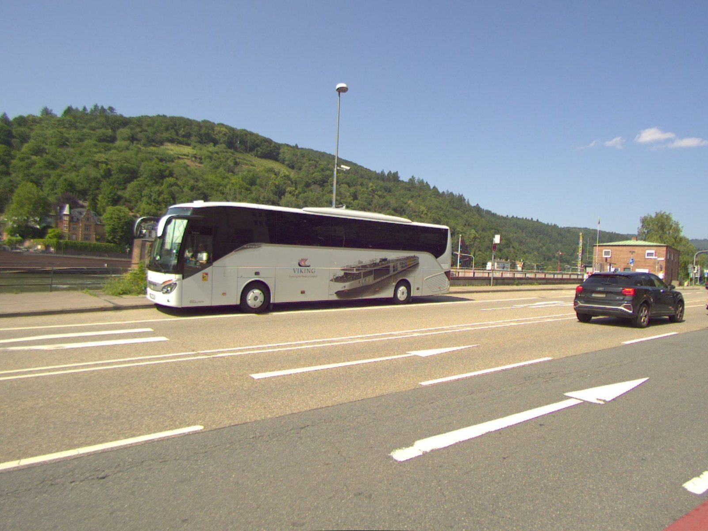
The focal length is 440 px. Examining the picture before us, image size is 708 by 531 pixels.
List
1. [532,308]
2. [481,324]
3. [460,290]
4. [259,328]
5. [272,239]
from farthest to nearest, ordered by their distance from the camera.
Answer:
[460,290], [532,308], [272,239], [481,324], [259,328]

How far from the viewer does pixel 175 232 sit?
13.4 meters

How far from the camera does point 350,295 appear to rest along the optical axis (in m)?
19.6

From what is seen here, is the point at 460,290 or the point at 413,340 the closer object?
the point at 413,340

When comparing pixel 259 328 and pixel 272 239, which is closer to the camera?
pixel 259 328

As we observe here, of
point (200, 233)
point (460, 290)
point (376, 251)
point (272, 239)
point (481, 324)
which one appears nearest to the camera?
point (481, 324)

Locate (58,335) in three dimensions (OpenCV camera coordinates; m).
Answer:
(-5.87, 1.34, 8.78)

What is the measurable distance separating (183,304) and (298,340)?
7.59 m

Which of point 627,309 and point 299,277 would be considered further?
point 299,277

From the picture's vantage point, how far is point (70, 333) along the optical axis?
9.00 metres

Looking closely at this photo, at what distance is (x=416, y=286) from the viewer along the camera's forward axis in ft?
63.8

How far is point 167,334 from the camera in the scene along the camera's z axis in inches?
364

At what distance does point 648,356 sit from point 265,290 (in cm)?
1089

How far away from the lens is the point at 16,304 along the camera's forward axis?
12370 mm

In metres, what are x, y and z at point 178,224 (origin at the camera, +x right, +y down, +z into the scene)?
(-5.36, -1.20, 13.49)

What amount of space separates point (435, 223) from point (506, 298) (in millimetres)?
5399

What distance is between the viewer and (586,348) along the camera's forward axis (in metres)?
7.98

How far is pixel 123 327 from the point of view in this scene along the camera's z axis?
996 centimetres

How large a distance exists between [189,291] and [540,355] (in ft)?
32.6

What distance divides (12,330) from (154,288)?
4.06 meters

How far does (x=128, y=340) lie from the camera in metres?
8.29

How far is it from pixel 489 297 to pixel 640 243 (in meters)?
67.4

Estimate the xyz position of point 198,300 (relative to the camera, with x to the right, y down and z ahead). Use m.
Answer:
(-4.67, 1.02, 13.27)
